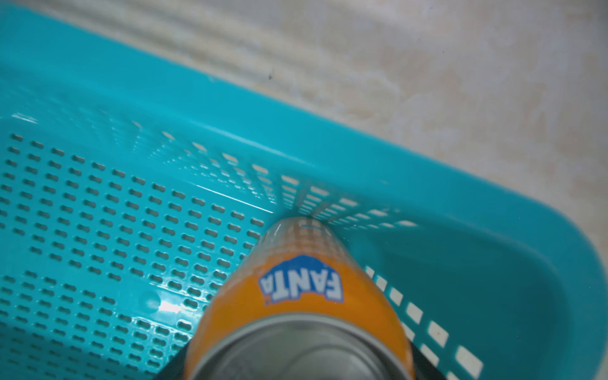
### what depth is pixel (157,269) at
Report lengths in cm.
About 16.3 cm from the camera.

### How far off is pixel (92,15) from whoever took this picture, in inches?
5.9 in or so.

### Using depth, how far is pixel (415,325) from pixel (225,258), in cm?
Around 12.8 cm, point to point.

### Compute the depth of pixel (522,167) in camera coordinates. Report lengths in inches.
That's 6.0 in.

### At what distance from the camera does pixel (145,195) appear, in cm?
15.8 cm or so.

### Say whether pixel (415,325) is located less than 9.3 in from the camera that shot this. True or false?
True.

